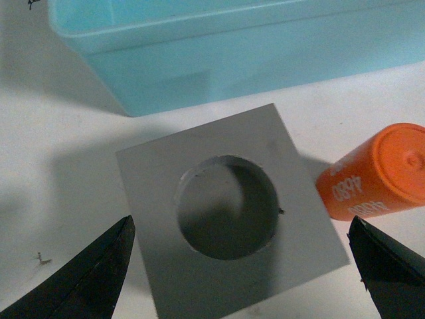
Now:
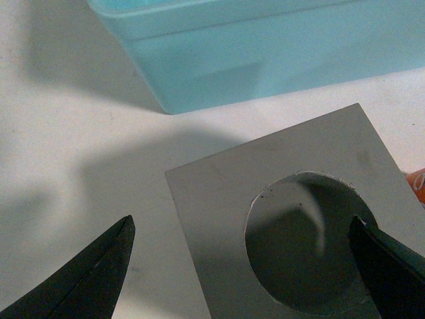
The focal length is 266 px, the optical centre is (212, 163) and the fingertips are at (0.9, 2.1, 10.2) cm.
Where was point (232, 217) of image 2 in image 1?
[168, 189]
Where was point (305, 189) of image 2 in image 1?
[230, 170]
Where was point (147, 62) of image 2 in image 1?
[106, 73]
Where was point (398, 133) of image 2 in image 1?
[326, 130]
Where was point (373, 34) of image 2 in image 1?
[303, 48]
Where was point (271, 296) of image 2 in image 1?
[190, 246]
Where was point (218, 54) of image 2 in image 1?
[167, 66]
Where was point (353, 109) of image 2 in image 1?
[267, 107]
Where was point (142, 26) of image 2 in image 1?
[97, 44]
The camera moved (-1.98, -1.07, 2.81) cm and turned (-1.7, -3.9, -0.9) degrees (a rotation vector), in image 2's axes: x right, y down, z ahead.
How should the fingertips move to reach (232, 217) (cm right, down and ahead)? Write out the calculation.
Match in image 1: (168, 189)
Lens distortion: small
Corrected for the turn = (168, 189) rotated by (1.7, 3.9, 0.9) degrees = (186, 180)
Shift in x = 186 − 232 = -46 px
Pixels from centre = 186 − 212 = -26 px
Depth = (focal length × move right − pixels from centre × move ahead) ÷ shift = (266 × (-1.98) − (-26) × 2.81) ÷ (-46) = (-526.68 − (-73.06)) ÷ (-46) = -453.62 ÷ (-46) = 9.9 cm
Right of the camera = (x − centre x) × depth ÷ focal length = (232 − 212) × 9.9 ÷ 266 = 0.7 cm
Down from the camera = (y − centre y) × depth ÷ focal length = (217 − 163) × 9.9 ÷ 266 = 2.0 cm
Offset = (right, down, depth) − fingertips = (0.7, 2.0, 9.9) − (0.9, 2.1, 10.2) = (-0.2, -0.1, -0.3) cm
Between the fingers? yes
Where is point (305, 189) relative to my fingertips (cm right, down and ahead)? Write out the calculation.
Match in image 1: (230, 170)
Lens distortion: small
Corrected for the turn = (230, 170) rotated by (1.7, 3.9, 0.9) degrees = (248, 163)
Shift in x = 248 − 305 = -57 px
Pixels from centre = 248 − 212 = 36 px
Depth = (focal length × move right − pixels from centre × move ahead) ÷ shift = (266 × (-1.98) − 36 × 2.81) ÷ (-57) = (-526.68 − 101.16) ÷ (-57) = -627.84 ÷ (-57) = 11.0 cm
Right of the camera = (x − centre x) × depth ÷ focal length = (305 − 212) × 11.0 ÷ 266 = 3.8 cm
Down from the camera = (y − centre y) × depth ÷ focal length = (189 − 163) × 11.0 ÷ 266 = 1.1 cm
Offset = (right, down, depth) − fingertips = (3.8, 1.1, 11.0) − (0.9, 2.1, 10.2) = (2.9, -1.0, 0.8) cm
Between the fingers? maybe
